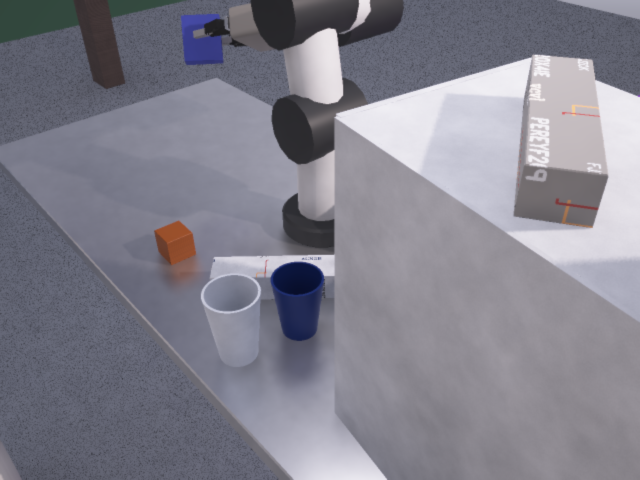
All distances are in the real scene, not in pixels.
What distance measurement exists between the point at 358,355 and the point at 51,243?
223.4 cm

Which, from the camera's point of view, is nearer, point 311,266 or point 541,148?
point 541,148

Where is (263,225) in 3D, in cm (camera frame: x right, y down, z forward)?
(-9.4, -2.4, 101.8)

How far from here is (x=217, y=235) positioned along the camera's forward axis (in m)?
0.998

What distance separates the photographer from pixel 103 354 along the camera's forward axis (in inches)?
79.65

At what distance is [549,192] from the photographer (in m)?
0.358

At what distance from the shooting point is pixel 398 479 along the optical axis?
619 millimetres

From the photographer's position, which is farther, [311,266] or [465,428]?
[311,266]

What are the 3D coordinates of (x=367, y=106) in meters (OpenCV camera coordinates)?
(0.039, -0.110, 0.503)

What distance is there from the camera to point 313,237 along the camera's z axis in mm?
953

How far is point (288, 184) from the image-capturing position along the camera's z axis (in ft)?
3.678

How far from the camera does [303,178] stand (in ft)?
3.063

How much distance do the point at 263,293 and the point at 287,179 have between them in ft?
1.082

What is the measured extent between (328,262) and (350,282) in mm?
306

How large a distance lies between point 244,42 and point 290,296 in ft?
1.624

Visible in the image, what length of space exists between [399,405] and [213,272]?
38.4 cm

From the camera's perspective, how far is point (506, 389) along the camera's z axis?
41.3 cm

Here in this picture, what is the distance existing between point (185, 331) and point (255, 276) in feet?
0.392

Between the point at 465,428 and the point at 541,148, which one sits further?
the point at 465,428

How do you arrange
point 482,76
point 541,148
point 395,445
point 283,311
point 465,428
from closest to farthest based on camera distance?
point 541,148, point 465,428, point 482,76, point 395,445, point 283,311

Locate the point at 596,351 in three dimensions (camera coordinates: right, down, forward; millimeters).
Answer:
(150, 60, 331)

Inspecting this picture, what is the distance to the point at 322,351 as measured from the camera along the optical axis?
791 mm

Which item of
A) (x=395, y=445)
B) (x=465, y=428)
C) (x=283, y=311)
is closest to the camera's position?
(x=465, y=428)
